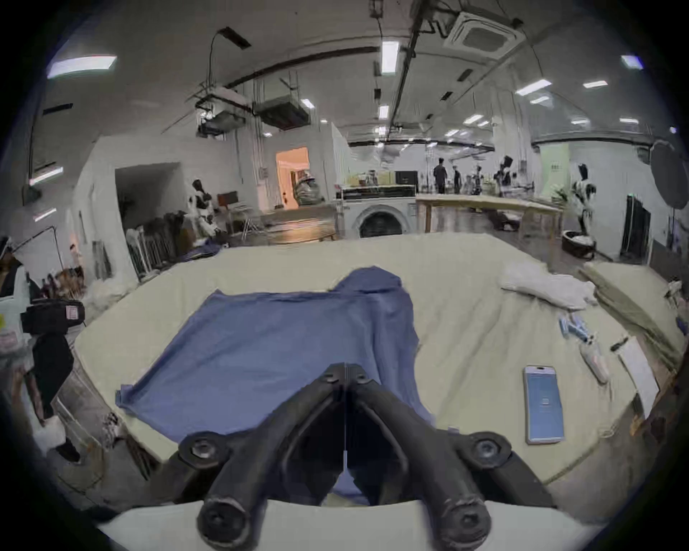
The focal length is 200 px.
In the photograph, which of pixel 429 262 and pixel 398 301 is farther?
pixel 429 262

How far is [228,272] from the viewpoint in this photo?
83.6 centimetres

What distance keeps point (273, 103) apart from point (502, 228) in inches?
243.79

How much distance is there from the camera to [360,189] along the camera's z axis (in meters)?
1.511

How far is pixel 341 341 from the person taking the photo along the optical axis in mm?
404

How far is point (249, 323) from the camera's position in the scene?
18.86 inches

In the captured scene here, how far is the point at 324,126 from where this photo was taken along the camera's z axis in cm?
537.9

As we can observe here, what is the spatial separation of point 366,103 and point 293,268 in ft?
28.617

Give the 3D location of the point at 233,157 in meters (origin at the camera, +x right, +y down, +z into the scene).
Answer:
(-3.570, -3.798, 5.227)

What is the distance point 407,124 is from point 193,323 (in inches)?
358.09

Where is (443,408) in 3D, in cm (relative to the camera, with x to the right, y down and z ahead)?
(14.9, 20.0, 24.3)

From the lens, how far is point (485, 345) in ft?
1.076

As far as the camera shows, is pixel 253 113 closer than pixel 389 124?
Yes

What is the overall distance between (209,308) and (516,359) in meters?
0.797

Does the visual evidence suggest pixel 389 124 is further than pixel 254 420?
Yes

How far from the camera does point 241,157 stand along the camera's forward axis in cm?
524.9

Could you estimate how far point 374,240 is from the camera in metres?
1.065

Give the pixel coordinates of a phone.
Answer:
(543, 405)
